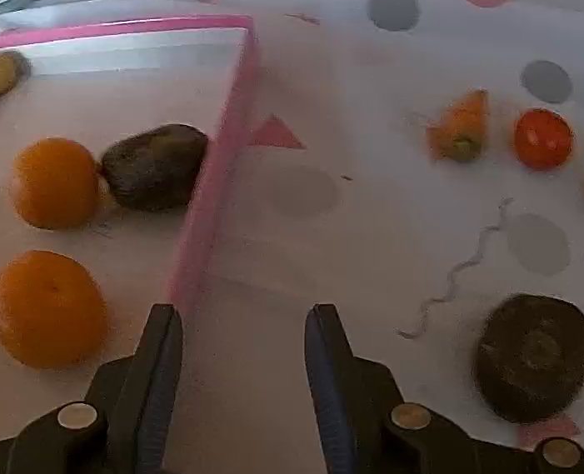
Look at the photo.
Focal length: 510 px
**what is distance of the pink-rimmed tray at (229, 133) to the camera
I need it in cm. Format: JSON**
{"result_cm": 21}

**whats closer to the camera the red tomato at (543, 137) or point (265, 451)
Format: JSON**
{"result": "point (265, 451)"}

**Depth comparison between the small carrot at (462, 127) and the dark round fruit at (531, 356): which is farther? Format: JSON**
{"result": "small carrot"}

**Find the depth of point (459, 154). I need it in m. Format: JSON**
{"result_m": 0.22}

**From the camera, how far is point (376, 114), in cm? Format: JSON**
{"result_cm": 24}

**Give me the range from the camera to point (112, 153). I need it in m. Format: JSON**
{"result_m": 0.20}

